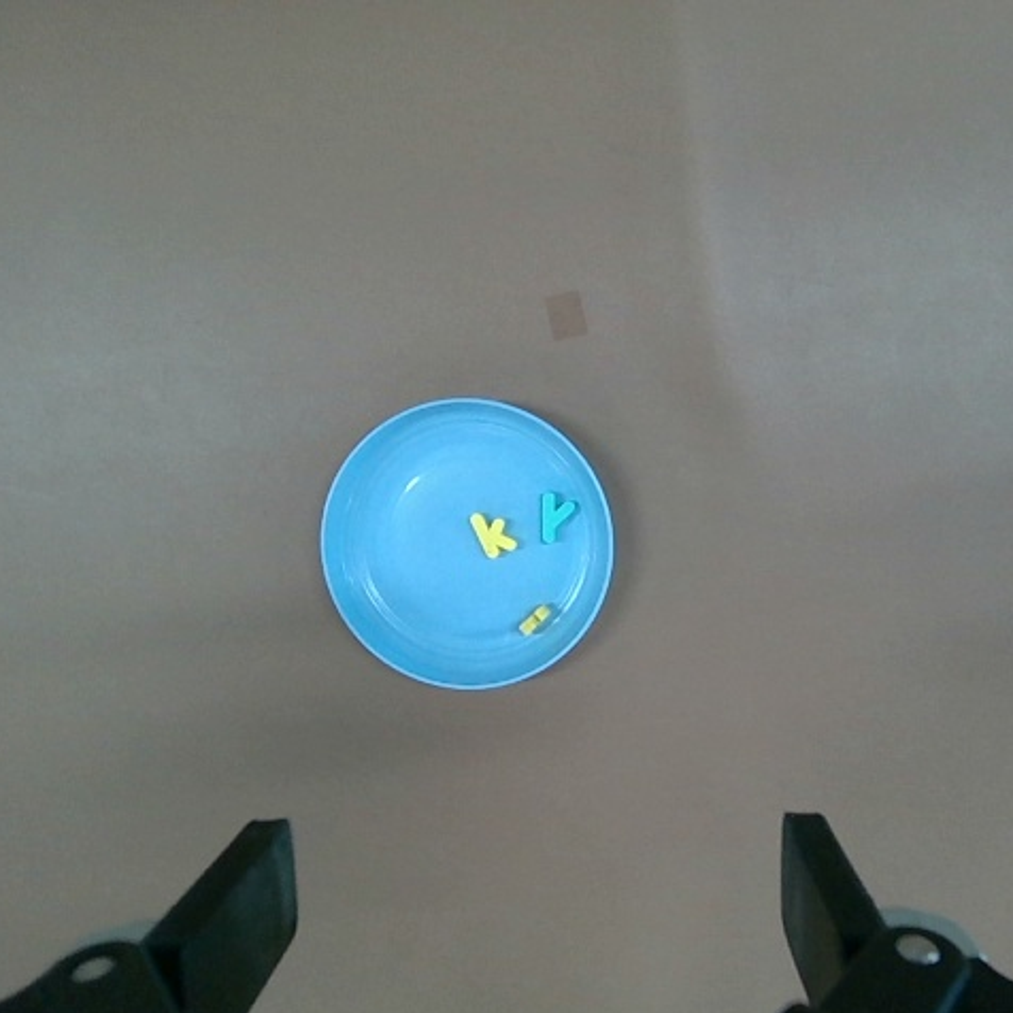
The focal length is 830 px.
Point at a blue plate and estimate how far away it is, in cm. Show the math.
Position in the image: (439, 607)
Endpoints: (322, 543), (611, 543)
Apparent size = 611 - 322 = 289 px
Real size ≈ 19.6 cm
Distance = focal length · real size / apparent size = 830 · 19.6 / 289 = 56.3 cm
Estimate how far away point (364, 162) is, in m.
0.553
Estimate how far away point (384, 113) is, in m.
0.549
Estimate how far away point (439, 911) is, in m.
0.607
